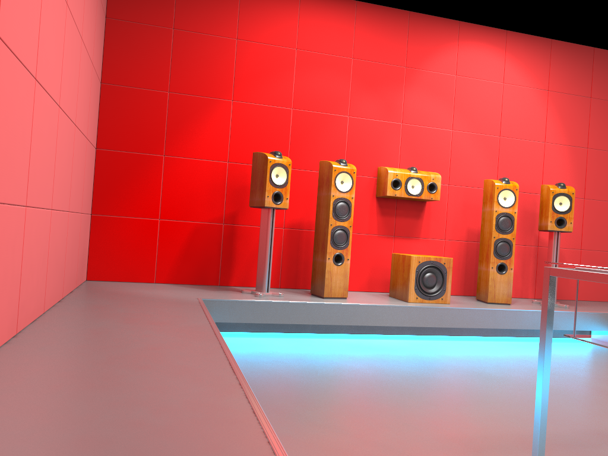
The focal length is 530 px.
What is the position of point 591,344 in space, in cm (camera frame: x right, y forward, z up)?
(228, 418, -93)

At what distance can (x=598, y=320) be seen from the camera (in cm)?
426

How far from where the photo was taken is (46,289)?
8.33 feet

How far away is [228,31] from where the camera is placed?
424 cm

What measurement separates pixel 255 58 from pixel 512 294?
3173mm

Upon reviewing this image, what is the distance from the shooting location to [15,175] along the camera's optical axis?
1.88 meters

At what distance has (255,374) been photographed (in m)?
2.63

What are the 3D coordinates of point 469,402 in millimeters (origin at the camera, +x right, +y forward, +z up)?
(761, 2415, -802)

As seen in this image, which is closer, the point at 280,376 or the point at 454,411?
the point at 454,411

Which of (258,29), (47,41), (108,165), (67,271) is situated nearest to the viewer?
(47,41)

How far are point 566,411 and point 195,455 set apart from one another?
195cm

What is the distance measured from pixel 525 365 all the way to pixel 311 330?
1.44 m

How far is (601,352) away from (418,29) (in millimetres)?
3035

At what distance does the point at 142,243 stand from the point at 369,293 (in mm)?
1904

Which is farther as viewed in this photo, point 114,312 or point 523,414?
point 114,312

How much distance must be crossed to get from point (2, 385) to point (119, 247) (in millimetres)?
2679

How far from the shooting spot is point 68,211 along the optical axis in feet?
9.88

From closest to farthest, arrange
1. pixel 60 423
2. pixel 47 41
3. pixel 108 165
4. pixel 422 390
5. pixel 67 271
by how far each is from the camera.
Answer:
pixel 60 423 → pixel 47 41 → pixel 422 390 → pixel 67 271 → pixel 108 165

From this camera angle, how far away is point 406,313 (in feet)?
12.5

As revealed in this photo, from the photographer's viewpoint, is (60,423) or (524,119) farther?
(524,119)

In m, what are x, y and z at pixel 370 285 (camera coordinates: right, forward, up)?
(0.58, 4.58, -0.50)

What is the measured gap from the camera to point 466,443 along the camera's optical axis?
1917 mm

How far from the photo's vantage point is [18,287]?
2.02 m
